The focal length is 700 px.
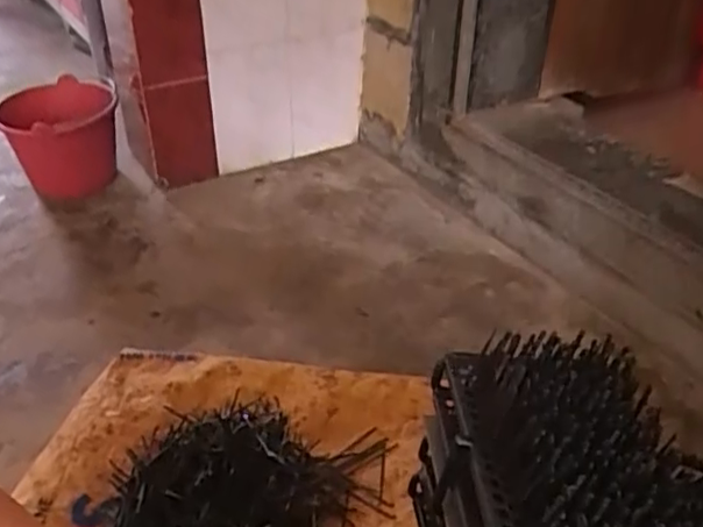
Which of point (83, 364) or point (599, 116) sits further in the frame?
point (599, 116)

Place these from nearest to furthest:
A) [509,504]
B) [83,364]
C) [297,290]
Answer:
[509,504]
[83,364]
[297,290]

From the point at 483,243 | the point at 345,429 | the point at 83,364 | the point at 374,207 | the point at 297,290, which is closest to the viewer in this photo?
the point at 345,429

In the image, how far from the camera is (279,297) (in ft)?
4.344

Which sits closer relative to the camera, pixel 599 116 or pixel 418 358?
pixel 418 358

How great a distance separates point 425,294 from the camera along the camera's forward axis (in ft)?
4.451

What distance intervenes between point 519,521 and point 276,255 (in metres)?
1.024

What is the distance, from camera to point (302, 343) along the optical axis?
1286 mm

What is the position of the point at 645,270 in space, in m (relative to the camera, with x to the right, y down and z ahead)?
(0.493, 0.012, 1.166)

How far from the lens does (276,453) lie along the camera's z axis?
899mm

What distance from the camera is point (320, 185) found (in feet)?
5.488

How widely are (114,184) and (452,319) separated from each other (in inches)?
39.18

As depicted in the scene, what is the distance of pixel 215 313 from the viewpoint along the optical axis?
56.11 inches

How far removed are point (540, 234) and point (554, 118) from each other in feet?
1.087

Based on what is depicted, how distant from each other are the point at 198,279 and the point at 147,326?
21.5 centimetres

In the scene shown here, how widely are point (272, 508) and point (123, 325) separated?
608 mm

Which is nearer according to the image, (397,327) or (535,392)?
(535,392)

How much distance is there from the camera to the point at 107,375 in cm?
109.5

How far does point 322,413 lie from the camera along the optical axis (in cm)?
105.4

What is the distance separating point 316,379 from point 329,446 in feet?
0.339

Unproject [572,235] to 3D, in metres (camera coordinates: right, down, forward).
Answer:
(0.403, -0.051, 1.273)

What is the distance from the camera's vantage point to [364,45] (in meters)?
1.735

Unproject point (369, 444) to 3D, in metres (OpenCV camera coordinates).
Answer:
(0.026, 0.261, 1.005)
